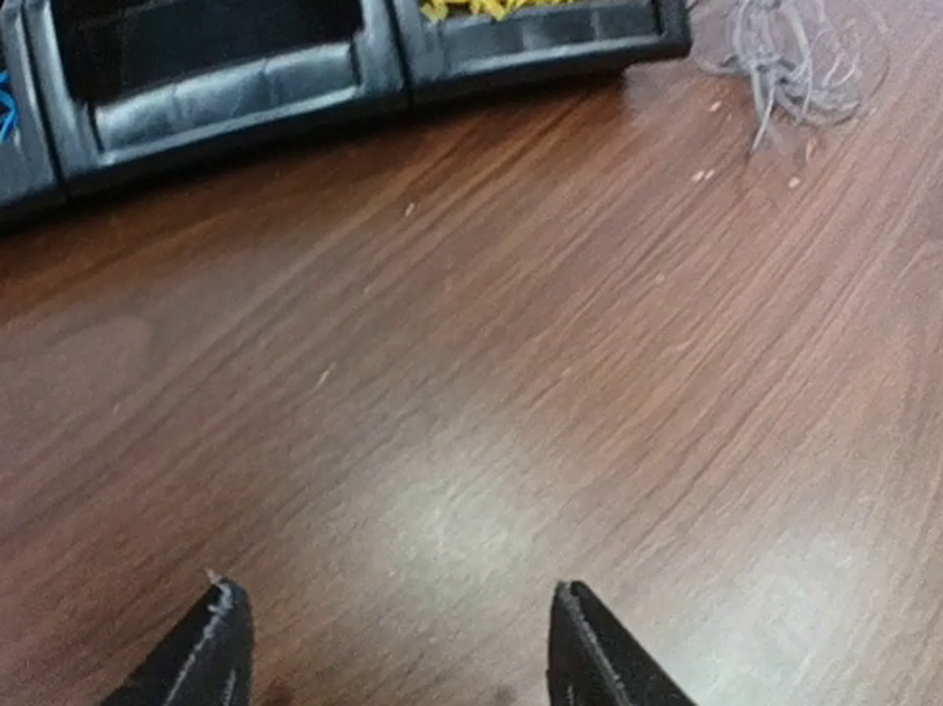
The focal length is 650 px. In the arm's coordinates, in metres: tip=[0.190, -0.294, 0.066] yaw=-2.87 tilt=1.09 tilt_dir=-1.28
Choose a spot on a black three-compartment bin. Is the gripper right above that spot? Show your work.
Black three-compartment bin: pixel (216, 4)
Going straight down, the gripper lands at: (408, 648)
Gap right in the image ≈ -0.098 m
Gap up in the image ≈ 0.289 m
Image right, in the arm's axes = (cos(yaw), sin(yaw)) = (cos(-2.87), sin(-2.87)) = (-0.963, -0.268)
Image up, in the arm's axes = (-sin(yaw), cos(yaw)) = (0.268, -0.963)
Move = gap right · image right + gap up · image up = -0.098 · (-0.963, -0.268) + 0.289 · (0.268, -0.963) = (0.172, -0.252) m
New position = tip + move = (0.190, -0.294) + (0.172, -0.252) = (0.362, -0.546) m
Distance to move = √(0.172² + (-0.252)²) = 0.305 m
Lined up (within 0.02 m)? 0.305 ≥ 0.02, so no
